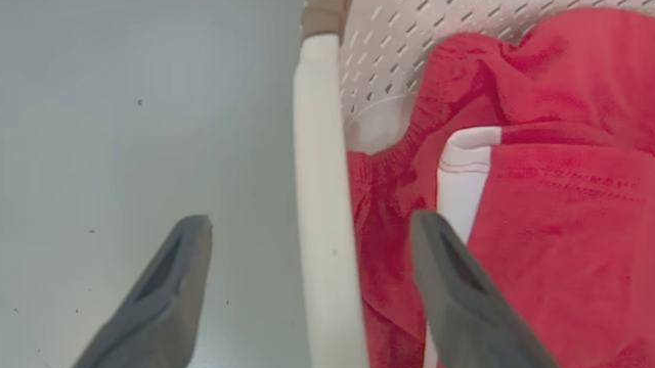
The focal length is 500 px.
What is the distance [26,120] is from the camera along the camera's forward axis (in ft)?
0.840

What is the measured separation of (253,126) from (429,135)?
0.102 m

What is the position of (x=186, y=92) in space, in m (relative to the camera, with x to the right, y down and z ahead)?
(-0.076, -0.050, 0.264)

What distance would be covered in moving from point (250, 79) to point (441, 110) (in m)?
0.111

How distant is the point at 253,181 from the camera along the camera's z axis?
262 mm

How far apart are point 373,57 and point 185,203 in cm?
12.8

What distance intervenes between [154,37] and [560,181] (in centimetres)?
21.3

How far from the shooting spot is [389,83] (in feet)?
0.686

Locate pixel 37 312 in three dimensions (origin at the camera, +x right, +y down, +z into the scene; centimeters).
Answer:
(-14.5, 6.4, 24.8)

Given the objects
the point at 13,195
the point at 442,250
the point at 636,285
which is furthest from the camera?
the point at 13,195

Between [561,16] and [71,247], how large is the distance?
25.1 cm

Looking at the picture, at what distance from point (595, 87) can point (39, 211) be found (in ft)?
0.867

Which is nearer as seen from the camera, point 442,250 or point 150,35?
point 442,250

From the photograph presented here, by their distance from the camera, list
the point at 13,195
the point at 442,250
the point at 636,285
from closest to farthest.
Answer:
the point at 442,250 → the point at 636,285 → the point at 13,195

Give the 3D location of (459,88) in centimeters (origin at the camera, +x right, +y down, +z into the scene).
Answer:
(5.3, -3.9, 20.1)

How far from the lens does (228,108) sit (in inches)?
10.43

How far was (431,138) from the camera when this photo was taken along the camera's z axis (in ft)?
0.668

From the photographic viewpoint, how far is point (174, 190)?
25.9 centimetres

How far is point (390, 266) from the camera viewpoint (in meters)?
0.209

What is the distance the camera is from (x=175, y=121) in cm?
26.2

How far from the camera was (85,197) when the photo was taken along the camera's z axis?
25.5cm

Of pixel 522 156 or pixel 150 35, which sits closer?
pixel 522 156

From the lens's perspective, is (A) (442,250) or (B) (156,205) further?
(B) (156,205)
